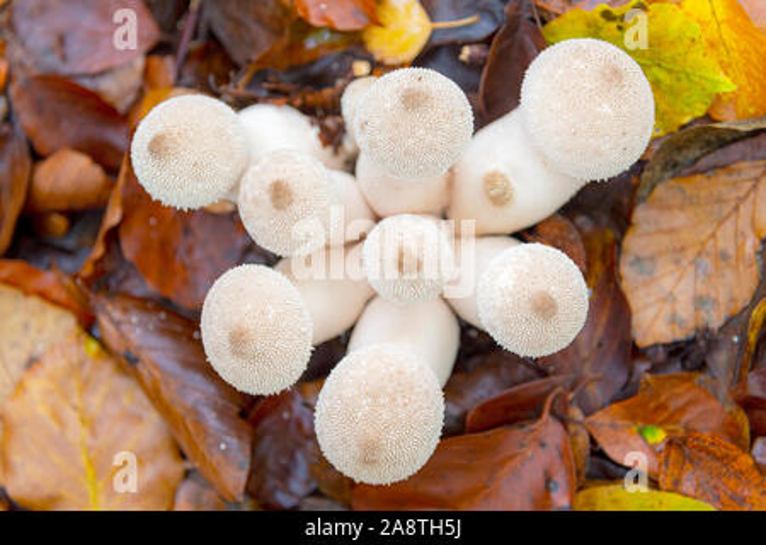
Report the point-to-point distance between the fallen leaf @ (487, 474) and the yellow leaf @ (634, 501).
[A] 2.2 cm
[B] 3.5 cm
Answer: B
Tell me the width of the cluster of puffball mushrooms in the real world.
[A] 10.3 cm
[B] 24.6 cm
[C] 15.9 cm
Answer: A
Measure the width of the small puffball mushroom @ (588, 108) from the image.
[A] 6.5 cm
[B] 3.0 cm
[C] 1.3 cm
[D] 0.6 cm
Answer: B
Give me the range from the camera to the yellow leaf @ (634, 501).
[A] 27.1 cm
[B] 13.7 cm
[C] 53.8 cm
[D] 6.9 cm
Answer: A
